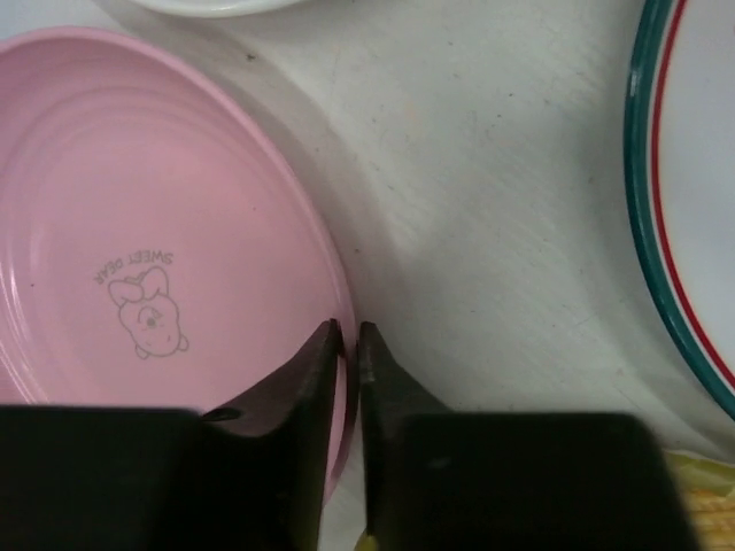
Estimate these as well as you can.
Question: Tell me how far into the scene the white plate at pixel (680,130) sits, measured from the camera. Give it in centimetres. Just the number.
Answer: 9.6

